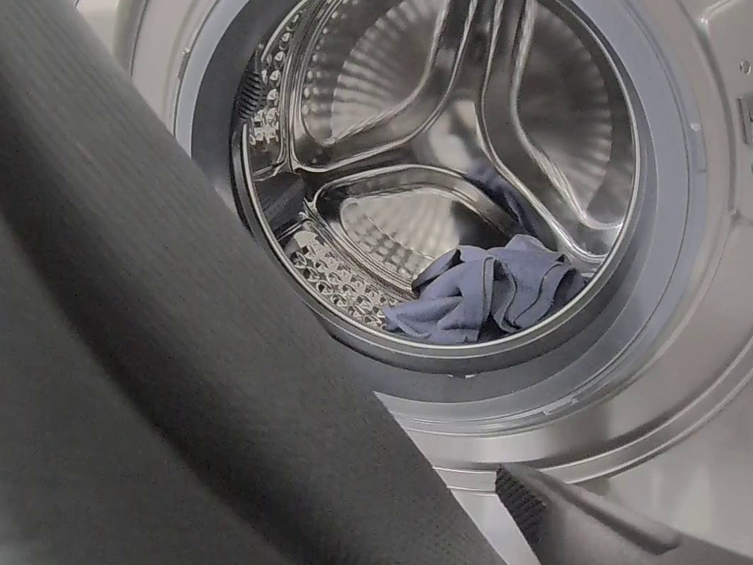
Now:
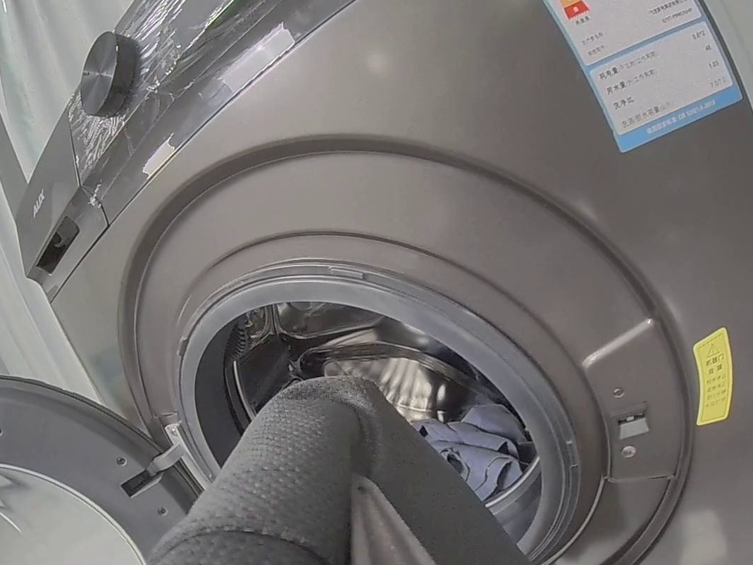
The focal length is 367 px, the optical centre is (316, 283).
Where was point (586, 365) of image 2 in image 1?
[704, 24]
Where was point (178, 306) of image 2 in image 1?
[185, 17]
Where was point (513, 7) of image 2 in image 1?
out of view
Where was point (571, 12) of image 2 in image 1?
out of view
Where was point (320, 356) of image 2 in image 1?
[340, 192]
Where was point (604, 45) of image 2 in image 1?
out of view
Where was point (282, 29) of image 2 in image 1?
out of view
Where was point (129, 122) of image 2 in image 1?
out of view
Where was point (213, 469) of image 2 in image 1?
hidden
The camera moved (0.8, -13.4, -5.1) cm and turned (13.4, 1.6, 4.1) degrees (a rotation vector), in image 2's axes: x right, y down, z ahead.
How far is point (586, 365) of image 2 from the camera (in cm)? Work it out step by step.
In image 1: (704, 24)
Lens distortion: too large to triangulate
Depth ≈ 15.8 cm
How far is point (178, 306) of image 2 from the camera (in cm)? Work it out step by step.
In image 1: (185, 17)
Lens distortion: too large to triangulate
Depth ≈ 27.9 cm
